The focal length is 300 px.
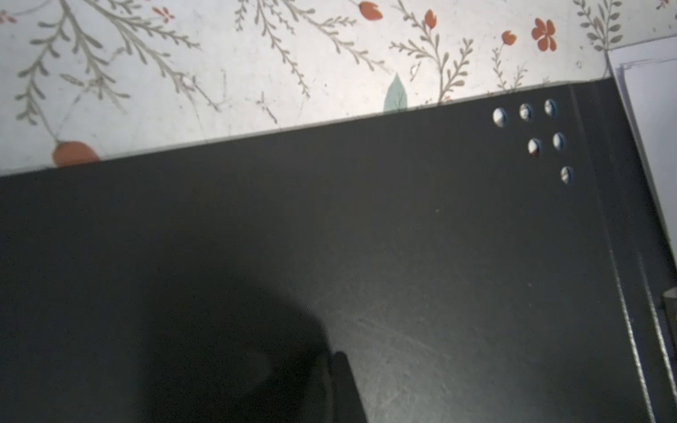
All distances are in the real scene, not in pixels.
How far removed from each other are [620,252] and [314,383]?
157 mm

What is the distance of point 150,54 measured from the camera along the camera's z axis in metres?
0.091

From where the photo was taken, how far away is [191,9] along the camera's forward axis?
95mm

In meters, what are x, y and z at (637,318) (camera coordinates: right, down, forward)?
(0.140, 0.046, 0.149)

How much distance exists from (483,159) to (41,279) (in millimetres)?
152

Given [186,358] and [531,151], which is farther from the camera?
[531,151]

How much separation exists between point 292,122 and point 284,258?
44mm

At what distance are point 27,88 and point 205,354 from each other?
86 mm

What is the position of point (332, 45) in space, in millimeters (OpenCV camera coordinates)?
(-2, -58, 110)

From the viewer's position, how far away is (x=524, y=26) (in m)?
0.142

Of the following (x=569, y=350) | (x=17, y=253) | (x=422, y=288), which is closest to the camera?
(x=17, y=253)

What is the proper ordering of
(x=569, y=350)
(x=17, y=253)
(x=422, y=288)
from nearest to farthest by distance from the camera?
(x=17, y=253) → (x=422, y=288) → (x=569, y=350)

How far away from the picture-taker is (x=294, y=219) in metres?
0.101

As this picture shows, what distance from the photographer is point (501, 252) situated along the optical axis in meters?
0.126

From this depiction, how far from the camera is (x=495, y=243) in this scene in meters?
0.126

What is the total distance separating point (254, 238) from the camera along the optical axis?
0.316ft

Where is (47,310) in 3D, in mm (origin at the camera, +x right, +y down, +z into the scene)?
(-77, 24, 78)

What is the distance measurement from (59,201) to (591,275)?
202mm

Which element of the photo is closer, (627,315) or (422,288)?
(422,288)

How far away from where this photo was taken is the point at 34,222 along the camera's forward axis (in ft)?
0.257

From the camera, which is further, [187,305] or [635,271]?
[635,271]

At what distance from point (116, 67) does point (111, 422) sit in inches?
3.71

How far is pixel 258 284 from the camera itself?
0.096 metres
